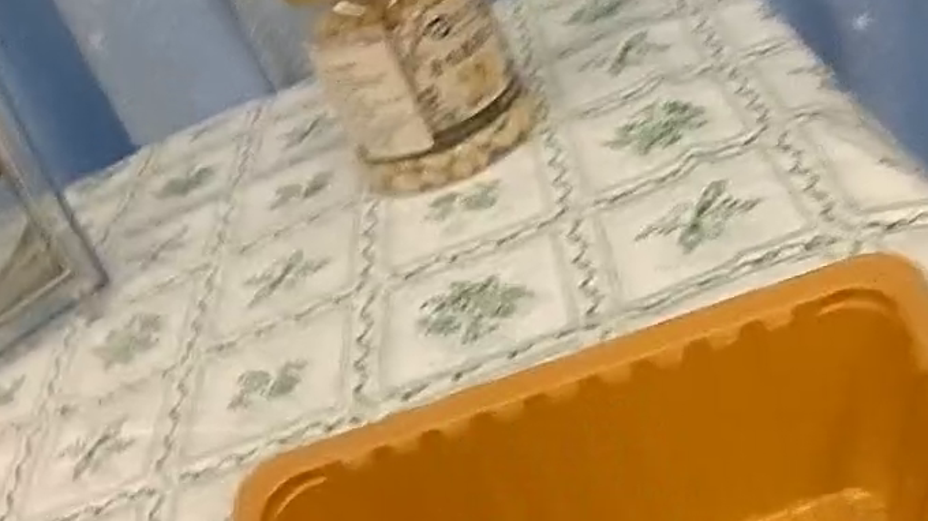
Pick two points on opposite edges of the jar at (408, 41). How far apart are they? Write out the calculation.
Actual size ~ 9.6 cm
Edges: (320, 81), (492, 4)
Size in the image = sqrt((492 - 320)**2 + (81 - 4)**2) = 188 px
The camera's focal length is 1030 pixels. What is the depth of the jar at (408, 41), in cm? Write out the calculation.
Distance = focal length * actual size / size in the image = 1030 * 9.6 / 188 = 52.6 cm
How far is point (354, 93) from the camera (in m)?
0.500
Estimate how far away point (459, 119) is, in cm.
51.0
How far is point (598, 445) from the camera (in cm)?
30.0
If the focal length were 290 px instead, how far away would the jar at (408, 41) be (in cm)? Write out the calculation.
Distance = focal length * actual size / size in the image = 290 * 9.6 / 188 = 14.8 cm
